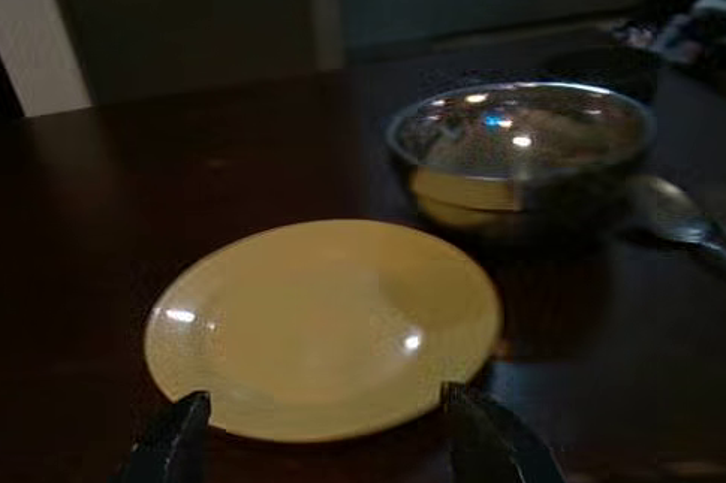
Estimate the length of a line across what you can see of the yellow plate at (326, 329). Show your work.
Real size ≈ 20.9 cm
Edges: (145, 353), (499, 308)
Size in pixels = sqrt((499 - 145)^2 + (353 - 308)^2) = 357 px
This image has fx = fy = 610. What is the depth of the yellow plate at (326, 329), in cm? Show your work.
Depth = focal length * real size / size in pixels = 610 * 20.9 / 357 = 35.7 cm
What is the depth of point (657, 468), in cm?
26.9
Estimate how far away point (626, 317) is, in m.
0.346
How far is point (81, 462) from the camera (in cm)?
32.0
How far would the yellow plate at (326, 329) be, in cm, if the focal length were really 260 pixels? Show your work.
Depth = focal length * real size / size in pixels = 260 * 20.9 / 357 = 15.2 cm
